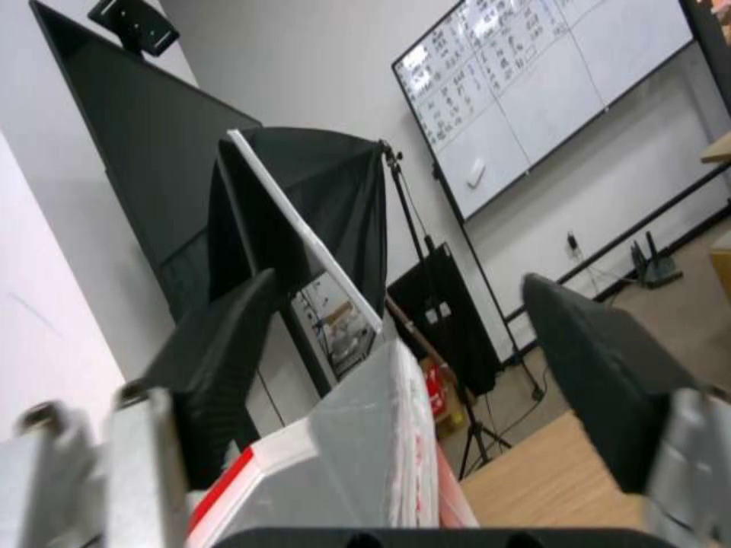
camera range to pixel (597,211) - 2.54 m
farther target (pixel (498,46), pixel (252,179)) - pixel (498,46)
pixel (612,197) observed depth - 2.52 m
